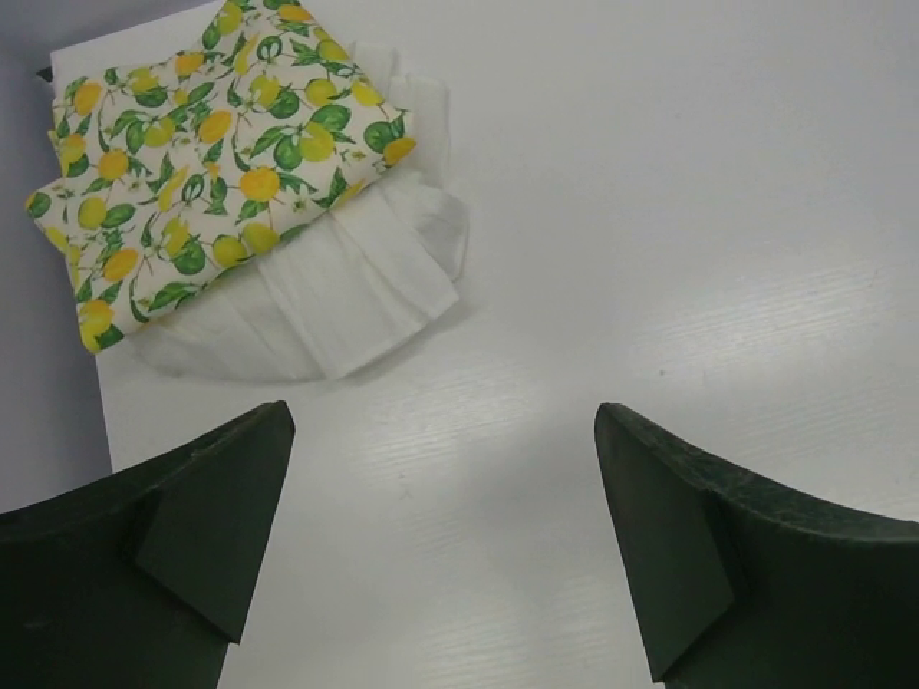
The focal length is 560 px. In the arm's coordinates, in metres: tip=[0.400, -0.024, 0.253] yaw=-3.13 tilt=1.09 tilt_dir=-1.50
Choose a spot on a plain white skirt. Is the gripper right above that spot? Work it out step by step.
Plain white skirt: pixel (361, 280)
Where the gripper would land: (495, 445)
Offset right in the image: about -0.080 m
Offset up in the image: about 0.100 m
Image right, in the arm's axes = (cos(yaw), sin(yaw)) = (cos(-3.13), sin(-3.13)) = (-1.000, -0.012)
Image up, in the arm's axes = (-sin(yaw), cos(yaw)) = (0.012, -1.000)
Move = offset right * image right + offset up * image up = -0.080 * (-1.000, -0.012) + 0.100 * (0.012, -1.000) = (0.081, -0.099) m
New position = tip + move = (0.400, -0.024) + (0.081, -0.099) = (0.481, -0.123) m
Length of the move = sqrt(0.081^2 + (-0.099)^2) = 0.128 m
Lined up (within 0.02 m)? 0.128 >= 0.02, so no
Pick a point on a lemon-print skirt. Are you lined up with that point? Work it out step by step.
Lemon-print skirt: pixel (203, 160)
Where the gripper would land: (495, 445)
Offset right in the image: about -0.171 m
Offset up in the image: about 0.169 m
Image right, in the arm's axes = (cos(yaw), sin(yaw)) = (cos(-3.13), sin(-3.13)) = (-1.000, -0.012)
Image up, in the arm's axes = (-sin(yaw), cos(yaw)) = (0.012, -1.000)
Move = offset right * image right + offset up * image up = -0.171 * (-1.000, -0.012) + 0.169 * (0.012, -1.000) = (0.173, -0.167) m
New position = tip + move = (0.400, -0.024) + (0.173, -0.167) = (0.573, -0.191) m
Length of the move = sqrt(0.173^2 + (-0.167)^2) = 0.240 m
Lined up (within 0.02 m)? 0.240 >= 0.02, so no
